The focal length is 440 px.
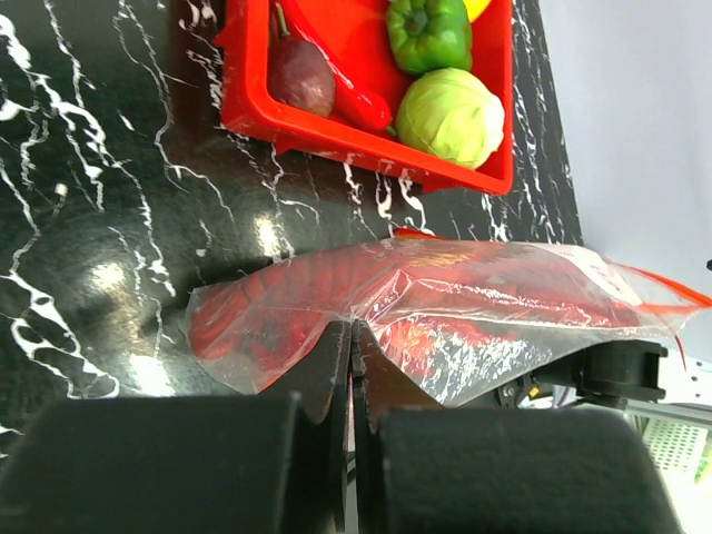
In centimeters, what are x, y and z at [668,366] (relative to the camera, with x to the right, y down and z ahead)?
(34.3, 10.5, 47.3)

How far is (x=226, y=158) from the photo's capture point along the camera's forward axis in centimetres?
32.2

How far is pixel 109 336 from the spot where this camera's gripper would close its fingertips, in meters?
0.20

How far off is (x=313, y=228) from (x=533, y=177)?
15.80 inches

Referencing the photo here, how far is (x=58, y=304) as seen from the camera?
0.25 meters

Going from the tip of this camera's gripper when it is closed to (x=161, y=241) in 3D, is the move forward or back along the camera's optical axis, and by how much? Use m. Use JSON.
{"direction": "forward", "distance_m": 0.141}

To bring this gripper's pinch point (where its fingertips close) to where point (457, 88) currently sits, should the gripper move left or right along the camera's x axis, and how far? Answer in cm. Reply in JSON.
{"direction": "right", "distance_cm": 9.0}

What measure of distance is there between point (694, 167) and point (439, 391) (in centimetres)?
67.6

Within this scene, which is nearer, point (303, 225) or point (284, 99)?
point (284, 99)

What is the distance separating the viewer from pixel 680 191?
2.162ft

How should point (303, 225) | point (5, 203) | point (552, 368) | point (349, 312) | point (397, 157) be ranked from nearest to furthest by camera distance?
point (349, 312)
point (5, 203)
point (397, 157)
point (303, 225)
point (552, 368)

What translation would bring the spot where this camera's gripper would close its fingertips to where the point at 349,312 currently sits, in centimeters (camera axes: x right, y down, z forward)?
(-0.1, -0.3, 2.0)

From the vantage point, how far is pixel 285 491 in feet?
0.11

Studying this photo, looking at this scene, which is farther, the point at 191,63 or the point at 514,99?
the point at 514,99

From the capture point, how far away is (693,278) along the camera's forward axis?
691 millimetres

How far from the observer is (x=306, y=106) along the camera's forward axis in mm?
298

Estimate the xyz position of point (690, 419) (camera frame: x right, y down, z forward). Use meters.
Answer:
(0.597, 0.267, 0.769)

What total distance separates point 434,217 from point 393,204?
65 millimetres

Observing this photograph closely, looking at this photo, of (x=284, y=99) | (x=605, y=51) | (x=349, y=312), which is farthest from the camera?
(x=605, y=51)

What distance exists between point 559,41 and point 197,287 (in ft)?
2.27

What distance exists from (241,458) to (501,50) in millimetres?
499

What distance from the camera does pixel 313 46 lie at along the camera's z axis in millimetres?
300

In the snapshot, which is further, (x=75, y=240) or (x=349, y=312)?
(x=75, y=240)

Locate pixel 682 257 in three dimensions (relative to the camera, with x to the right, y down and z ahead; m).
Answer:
(0.524, -0.022, 0.691)

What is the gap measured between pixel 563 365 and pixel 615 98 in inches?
17.29

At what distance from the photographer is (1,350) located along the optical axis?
23.3 cm

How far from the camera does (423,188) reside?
0.45 m
